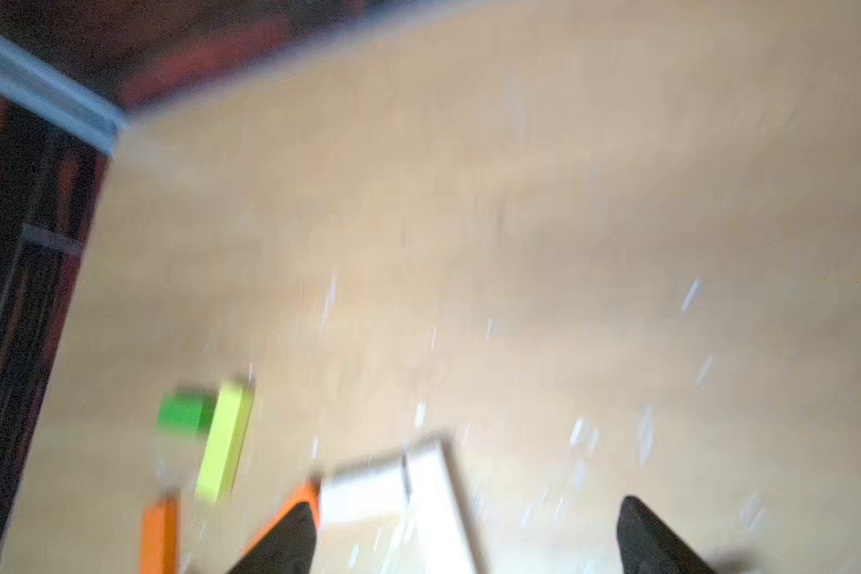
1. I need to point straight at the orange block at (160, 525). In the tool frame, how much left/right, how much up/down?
272 mm to the left / 224 mm down
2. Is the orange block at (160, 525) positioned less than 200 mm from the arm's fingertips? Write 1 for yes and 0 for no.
0
